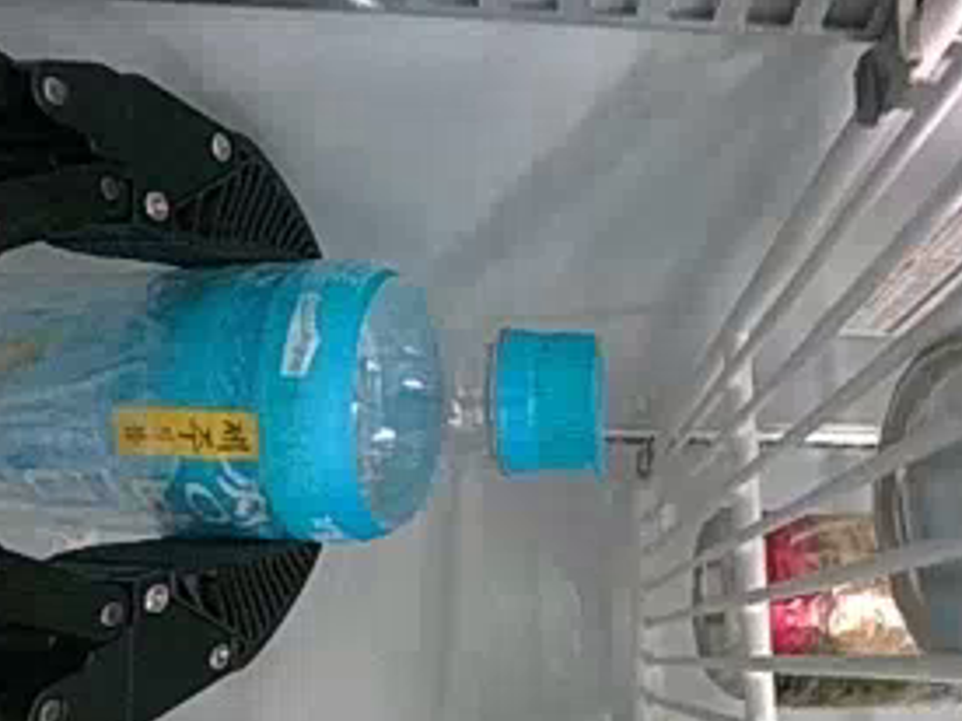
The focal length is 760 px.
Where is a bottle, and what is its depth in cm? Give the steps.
Pixel: (229, 400)
Edge pixels: (265, 267), (265, 537)
Apparent size = 537 − 267 = 270 px
Physical size ≈ 5.7 cm
Distance from the camera = focal length × physical size ÷ apparent size = 760 × 5.7 ÷ 270 = 16.0 cm
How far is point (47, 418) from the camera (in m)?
0.160
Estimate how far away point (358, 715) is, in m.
0.381
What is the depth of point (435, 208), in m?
0.200
